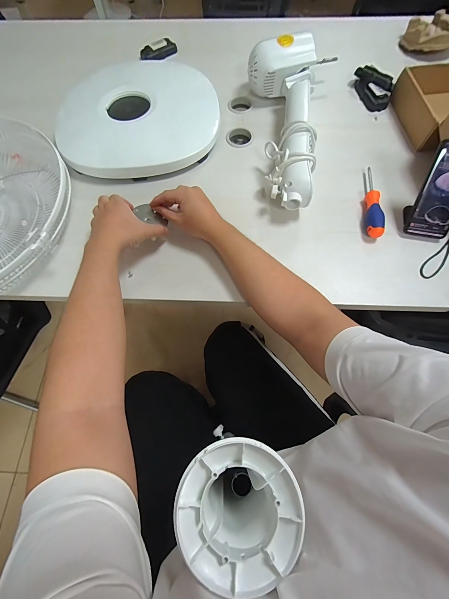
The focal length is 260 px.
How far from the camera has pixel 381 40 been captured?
80.4 cm

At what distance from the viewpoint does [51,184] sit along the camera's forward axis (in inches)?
22.63

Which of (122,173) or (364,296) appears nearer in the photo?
(364,296)

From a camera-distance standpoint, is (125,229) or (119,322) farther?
(125,229)

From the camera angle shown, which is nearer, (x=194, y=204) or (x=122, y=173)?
(x=194, y=204)

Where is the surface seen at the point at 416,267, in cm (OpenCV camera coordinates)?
(37.0, -6.2, 49.6)

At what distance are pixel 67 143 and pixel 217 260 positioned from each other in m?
0.457

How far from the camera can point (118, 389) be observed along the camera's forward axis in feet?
1.040

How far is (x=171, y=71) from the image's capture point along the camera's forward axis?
0.646 meters

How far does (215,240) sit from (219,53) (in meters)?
0.690

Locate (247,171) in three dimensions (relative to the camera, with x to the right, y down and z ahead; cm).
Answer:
(5.3, -30.0, 60.4)

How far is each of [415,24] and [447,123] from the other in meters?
0.516

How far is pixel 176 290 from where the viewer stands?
508mm

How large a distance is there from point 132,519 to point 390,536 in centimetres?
20.5

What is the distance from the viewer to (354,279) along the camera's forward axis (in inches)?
19.63

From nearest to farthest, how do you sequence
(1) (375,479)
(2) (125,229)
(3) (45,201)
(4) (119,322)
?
(1) (375,479) < (4) (119,322) < (2) (125,229) < (3) (45,201)

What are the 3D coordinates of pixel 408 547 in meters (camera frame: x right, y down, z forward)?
(0.128, 0.172, 0.179)

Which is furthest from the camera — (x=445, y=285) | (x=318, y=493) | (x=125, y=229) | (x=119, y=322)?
(x=445, y=285)

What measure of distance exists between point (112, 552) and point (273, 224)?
52.9cm

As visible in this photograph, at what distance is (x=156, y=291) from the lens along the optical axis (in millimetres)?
506

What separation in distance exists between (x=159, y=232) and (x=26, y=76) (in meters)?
0.858

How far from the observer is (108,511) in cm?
21.0

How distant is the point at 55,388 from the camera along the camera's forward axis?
0.272 meters
